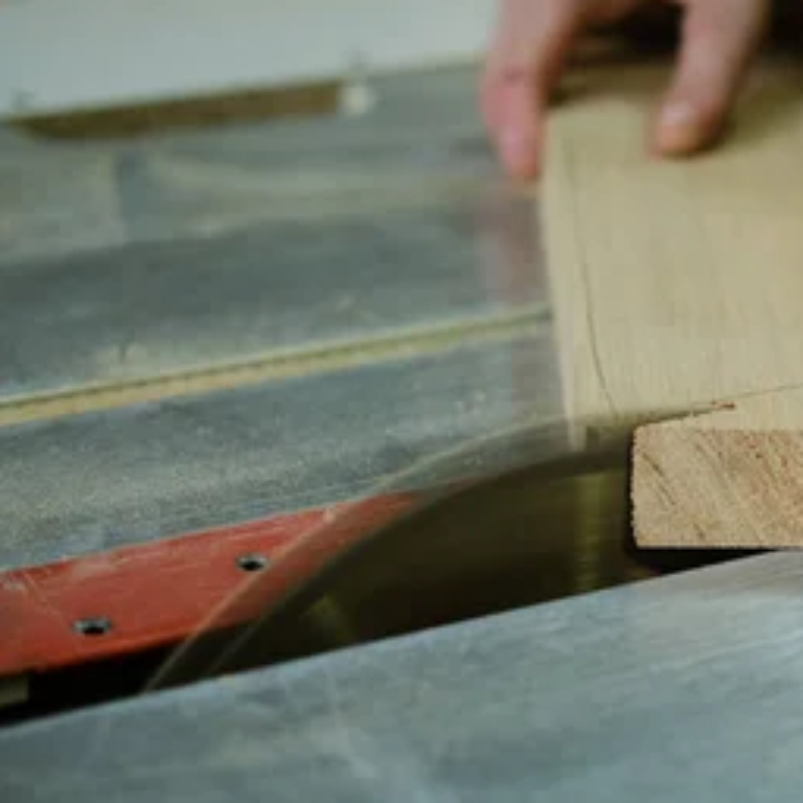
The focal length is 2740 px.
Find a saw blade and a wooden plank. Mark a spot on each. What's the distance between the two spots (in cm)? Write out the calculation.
Saw blade: pixel (443, 563), depth ≈ 67.8 cm
Wooden plank: pixel (795, 327), depth ≈ 70.3 cm
Gap in the image plane ≈ 10.5 cm
Depth gap = 70.3 − 67.8 = 2.5 cm
Distance = √(gap in the image plane² + depth gap²) = √(10.5² + 2.5²) = 10.8 cm
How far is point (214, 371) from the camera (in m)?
0.749
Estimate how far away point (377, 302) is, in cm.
79.5
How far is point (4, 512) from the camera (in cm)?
68.1
